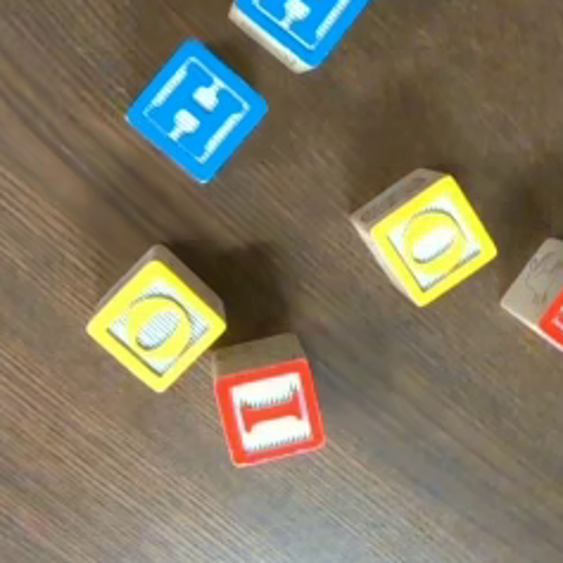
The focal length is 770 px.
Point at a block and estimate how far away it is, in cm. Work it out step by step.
Position in the image: (155, 324)
Endpoints: (120, 360), (196, 279)
Size in the image = sqrt((196 - 120)^2 + (360 - 279)^2) = 111 px
Physical size: about 3.3 cm
Depth = focal length * physical size / size in the image = 770 * 3.3 / 111 = 22.9 cm
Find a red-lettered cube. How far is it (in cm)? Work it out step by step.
Position in the image: (267, 388)
Endpoints: (254, 344), (280, 457)
Size in the image = sqrt((280 - 254)^2 + (457 - 344)^2) = 116 px
Physical size: about 3.6 cm
Depth = focal length * physical size / size in the image = 770 * 3.6 / 116 = 23.9 cm
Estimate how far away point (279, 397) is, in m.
0.237
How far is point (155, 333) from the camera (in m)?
0.230
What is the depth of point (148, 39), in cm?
24.5
